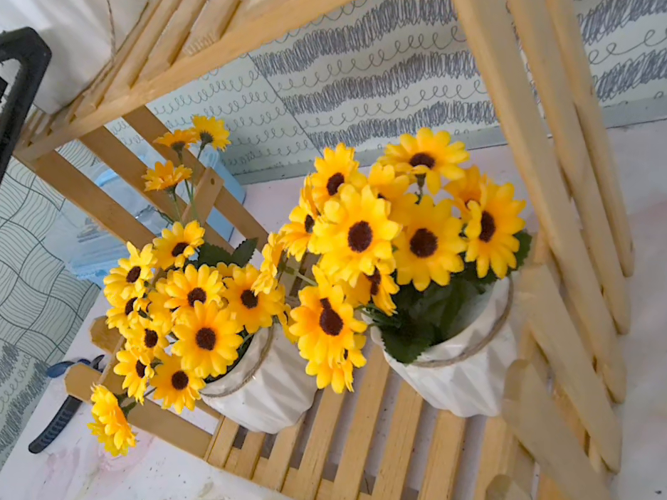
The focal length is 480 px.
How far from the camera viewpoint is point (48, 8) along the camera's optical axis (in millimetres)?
213

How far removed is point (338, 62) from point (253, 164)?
0.777ft

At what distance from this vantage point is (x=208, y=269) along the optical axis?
265mm

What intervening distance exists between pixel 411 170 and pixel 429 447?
190 millimetres

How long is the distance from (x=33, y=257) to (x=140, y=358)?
0.566 metres

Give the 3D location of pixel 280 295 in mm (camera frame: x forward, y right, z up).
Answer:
(280, -33, -25)

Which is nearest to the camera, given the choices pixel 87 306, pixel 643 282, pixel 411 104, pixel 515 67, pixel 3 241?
pixel 515 67

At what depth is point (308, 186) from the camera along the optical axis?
0.745ft

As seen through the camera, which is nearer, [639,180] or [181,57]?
[181,57]

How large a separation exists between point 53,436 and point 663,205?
26.41 inches

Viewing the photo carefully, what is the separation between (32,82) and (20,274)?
58.8cm

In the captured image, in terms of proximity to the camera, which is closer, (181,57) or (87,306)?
(181,57)

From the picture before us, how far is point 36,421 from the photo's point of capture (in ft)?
2.032

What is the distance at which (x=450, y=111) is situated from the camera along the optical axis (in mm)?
497

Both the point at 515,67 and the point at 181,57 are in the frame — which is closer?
the point at 515,67

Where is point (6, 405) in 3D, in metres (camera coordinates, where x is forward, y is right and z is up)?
(0.651, -0.501, -0.222)

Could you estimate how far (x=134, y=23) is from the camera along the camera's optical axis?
0.242 m

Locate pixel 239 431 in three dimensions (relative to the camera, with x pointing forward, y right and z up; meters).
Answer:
(0.409, -0.085, -0.150)

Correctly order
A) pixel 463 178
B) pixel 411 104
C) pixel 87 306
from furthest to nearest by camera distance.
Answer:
1. pixel 87 306
2. pixel 411 104
3. pixel 463 178

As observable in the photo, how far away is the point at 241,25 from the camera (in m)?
0.155

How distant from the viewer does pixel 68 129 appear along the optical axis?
23.0 centimetres

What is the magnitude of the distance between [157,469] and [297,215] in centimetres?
35.4

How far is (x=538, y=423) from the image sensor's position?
0.571 feet
